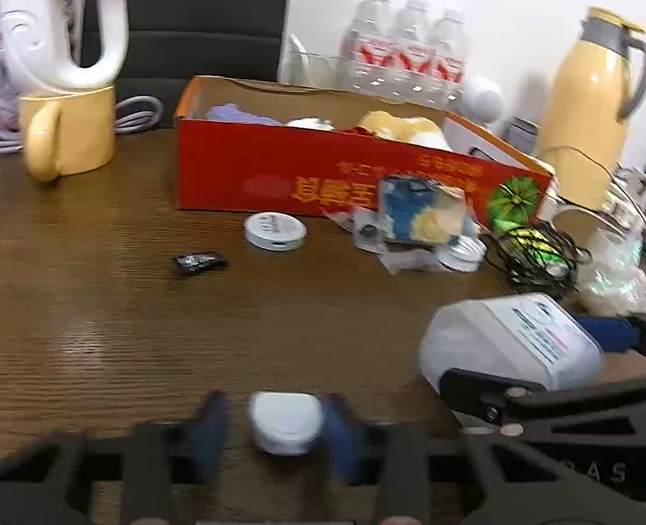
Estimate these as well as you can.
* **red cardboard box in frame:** True
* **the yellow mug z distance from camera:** 30.7 centimetres
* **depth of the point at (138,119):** 44.5 centimetres
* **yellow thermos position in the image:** (590,103)
